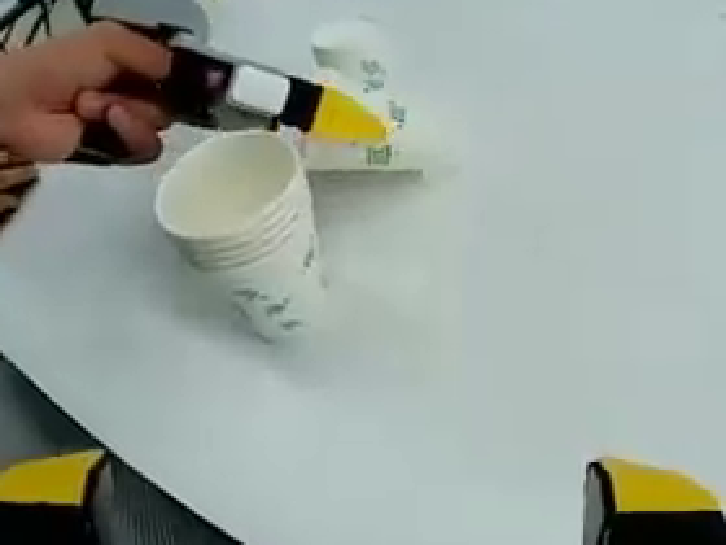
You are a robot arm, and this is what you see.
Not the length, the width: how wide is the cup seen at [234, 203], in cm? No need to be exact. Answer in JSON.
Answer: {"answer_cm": 6}
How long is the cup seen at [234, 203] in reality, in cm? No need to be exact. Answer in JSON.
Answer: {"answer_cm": 11}
